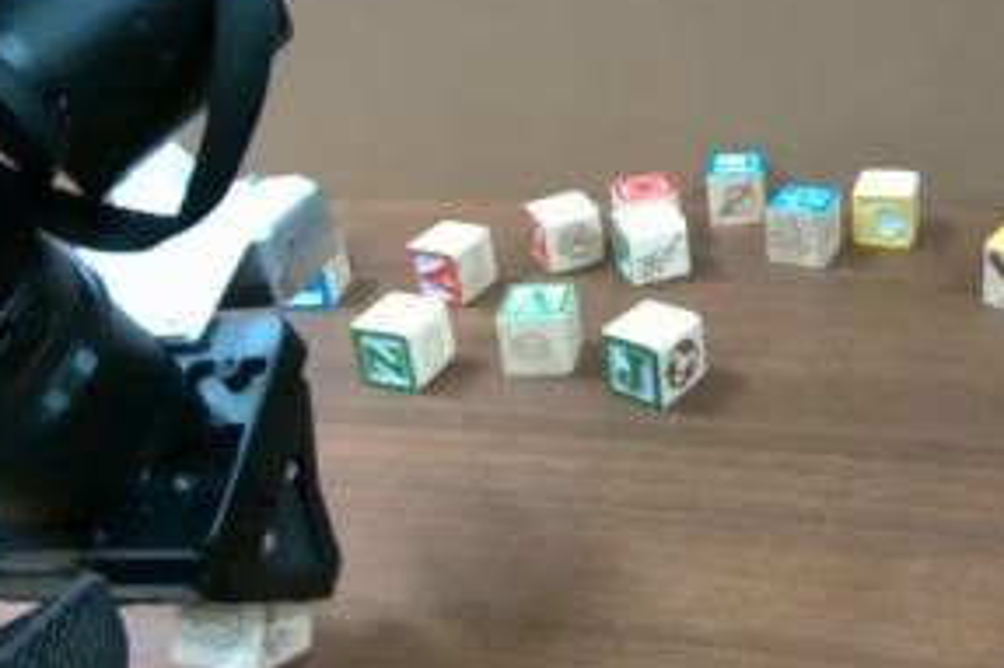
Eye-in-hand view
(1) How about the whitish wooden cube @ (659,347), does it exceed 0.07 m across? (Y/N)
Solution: N
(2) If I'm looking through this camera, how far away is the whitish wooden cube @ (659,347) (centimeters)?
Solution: 45.3
